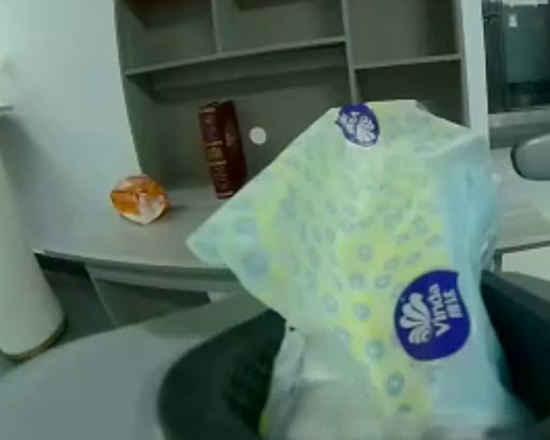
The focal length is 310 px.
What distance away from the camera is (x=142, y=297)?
2.973 feet

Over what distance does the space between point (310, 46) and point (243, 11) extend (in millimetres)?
260

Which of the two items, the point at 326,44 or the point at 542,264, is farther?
the point at 542,264

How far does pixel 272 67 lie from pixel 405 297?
0.817 m

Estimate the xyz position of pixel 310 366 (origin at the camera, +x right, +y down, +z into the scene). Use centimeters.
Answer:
(1.0, 5.1, 11.1)

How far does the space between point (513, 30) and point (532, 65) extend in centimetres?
46.2

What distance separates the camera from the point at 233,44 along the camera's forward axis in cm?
74.4

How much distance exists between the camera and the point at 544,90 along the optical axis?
7.626ft

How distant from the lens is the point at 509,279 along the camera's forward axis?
88 mm

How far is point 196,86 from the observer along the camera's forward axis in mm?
891

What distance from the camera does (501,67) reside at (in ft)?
7.918

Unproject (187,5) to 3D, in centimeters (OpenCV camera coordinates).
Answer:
(-29.0, -57.9, 79.4)

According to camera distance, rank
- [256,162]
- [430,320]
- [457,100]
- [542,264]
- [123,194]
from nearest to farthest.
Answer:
[430,320], [457,100], [123,194], [256,162], [542,264]

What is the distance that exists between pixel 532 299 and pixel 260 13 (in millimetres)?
885

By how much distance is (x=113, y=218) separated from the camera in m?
0.829

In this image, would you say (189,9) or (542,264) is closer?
(189,9)

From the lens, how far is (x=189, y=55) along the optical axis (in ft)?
2.813

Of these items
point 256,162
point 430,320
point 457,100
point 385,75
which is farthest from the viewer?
point 256,162

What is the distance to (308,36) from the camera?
728mm

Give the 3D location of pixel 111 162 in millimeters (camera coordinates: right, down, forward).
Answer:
(-583, -172, 1129)

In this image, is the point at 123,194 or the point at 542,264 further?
the point at 542,264

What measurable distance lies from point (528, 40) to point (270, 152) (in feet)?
10.810

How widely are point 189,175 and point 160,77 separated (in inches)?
12.07
